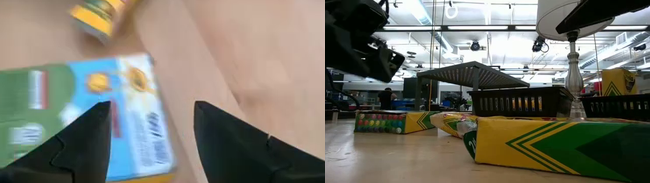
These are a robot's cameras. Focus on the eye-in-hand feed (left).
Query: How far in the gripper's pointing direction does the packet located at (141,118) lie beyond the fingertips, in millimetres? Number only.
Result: 41
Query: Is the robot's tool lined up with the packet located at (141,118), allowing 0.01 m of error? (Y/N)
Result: N
